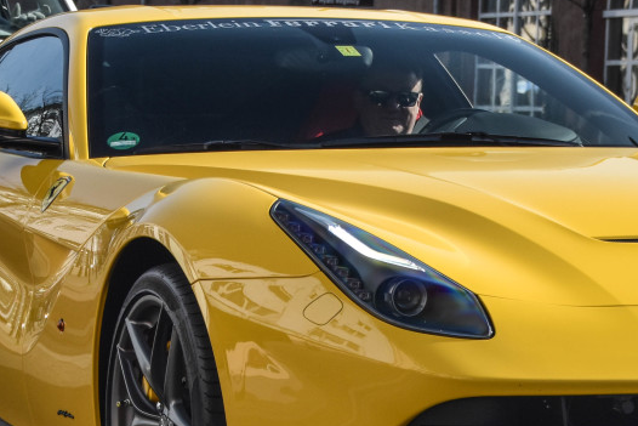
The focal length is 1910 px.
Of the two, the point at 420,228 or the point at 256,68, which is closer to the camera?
the point at 420,228

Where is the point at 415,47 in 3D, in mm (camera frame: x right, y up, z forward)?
(277, 473, 5496)

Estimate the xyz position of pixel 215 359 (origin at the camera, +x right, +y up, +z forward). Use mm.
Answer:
(-216, -306, 3999)

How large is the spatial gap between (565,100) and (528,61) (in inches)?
9.7

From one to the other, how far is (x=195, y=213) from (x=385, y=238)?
487 millimetres

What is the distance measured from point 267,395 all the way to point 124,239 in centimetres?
72

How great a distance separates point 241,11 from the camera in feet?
18.7

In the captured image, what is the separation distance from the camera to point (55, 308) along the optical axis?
15.6 feet

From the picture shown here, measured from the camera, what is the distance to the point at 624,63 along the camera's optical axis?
107 feet

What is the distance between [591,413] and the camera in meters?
3.70

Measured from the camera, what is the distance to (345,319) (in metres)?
3.79

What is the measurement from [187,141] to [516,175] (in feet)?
3.12

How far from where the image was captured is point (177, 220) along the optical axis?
13.9ft

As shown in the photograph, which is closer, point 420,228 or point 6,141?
point 420,228

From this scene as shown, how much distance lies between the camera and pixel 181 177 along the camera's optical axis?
4.56m

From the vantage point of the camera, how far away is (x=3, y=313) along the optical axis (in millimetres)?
5109

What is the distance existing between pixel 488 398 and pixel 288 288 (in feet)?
1.63

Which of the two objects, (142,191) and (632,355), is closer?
(632,355)

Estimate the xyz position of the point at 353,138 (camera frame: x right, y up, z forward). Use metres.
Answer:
(0.09, 0.19, 5.06)

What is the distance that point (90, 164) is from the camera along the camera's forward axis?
4.89 meters

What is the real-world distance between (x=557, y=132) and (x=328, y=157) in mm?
840
